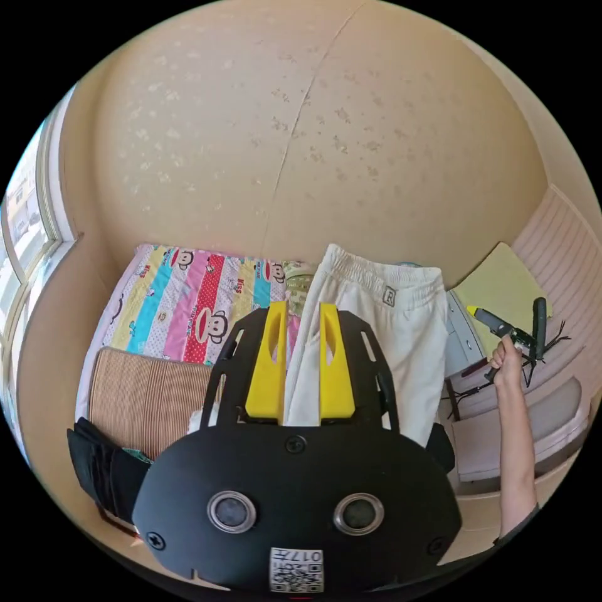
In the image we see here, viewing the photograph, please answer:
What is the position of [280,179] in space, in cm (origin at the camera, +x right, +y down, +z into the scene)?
(-11.9, -64.3, 75.8)

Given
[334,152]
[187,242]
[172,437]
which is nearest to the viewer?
[172,437]

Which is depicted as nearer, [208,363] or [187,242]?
[208,363]

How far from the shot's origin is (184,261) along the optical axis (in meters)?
0.927

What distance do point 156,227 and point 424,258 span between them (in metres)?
2.025

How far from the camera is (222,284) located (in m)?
0.940

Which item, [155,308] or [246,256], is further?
[246,256]

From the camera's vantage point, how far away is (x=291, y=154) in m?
0.661

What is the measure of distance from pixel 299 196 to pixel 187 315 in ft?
2.780

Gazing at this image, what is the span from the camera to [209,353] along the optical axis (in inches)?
28.01

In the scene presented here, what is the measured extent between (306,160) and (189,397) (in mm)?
1192

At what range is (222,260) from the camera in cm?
103.4

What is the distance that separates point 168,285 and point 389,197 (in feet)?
4.456

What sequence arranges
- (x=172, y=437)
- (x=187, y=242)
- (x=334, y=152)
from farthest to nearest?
(x=187, y=242), (x=334, y=152), (x=172, y=437)

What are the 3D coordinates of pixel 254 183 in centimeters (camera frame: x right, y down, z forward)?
(-25.2, -62.7, 75.9)

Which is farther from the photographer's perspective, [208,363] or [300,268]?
[300,268]

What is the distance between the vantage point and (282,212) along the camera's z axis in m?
0.917

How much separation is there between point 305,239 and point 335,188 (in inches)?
14.62

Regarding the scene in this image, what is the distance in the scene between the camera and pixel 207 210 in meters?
0.829

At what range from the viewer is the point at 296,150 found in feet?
2.124

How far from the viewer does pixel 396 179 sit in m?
0.765

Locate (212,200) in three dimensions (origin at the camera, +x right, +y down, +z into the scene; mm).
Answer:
(-503, -577, 790)

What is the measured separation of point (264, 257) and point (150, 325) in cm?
80.8
